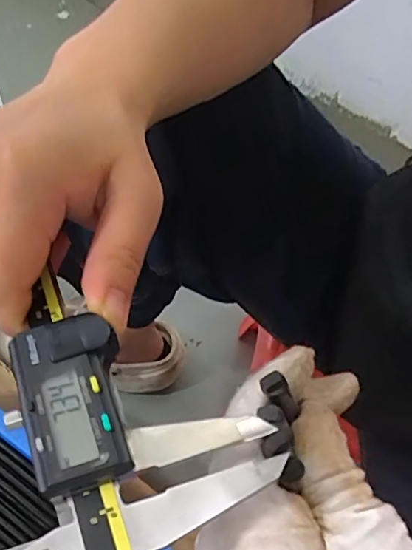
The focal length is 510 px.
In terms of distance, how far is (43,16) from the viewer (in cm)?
113.8

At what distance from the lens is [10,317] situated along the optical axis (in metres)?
0.17

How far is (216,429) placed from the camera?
0.14m

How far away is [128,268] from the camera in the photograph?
179mm

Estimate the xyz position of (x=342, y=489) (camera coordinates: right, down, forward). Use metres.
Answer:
(0.042, 0.067, 0.156)

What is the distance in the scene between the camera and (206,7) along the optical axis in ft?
0.93

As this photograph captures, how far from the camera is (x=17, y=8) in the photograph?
1.14m

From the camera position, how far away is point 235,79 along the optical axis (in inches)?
12.27

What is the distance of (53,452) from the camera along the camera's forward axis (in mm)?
132

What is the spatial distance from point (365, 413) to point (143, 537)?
0.29 metres

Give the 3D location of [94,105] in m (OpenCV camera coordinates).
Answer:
(-0.043, -0.059, 0.203)

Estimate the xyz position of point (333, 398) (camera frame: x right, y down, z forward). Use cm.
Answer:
(4.5, 4.6, 18.9)

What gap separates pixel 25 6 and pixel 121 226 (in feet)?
3.73

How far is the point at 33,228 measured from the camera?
0.17 metres
